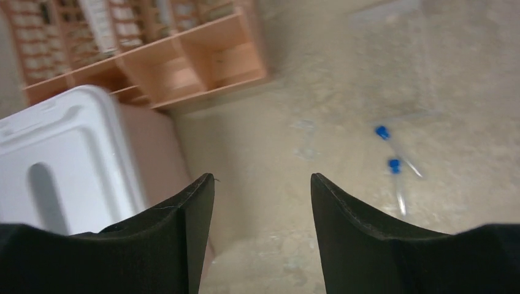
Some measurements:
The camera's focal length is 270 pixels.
If you faced the camera, which of your ears, left or right, would be nearer to the blue cap at column 381, row 131? left
To open up the sideways distance to the blue cap at column 381, row 131, should the arm shift left or right as seen by the wrist camera? left
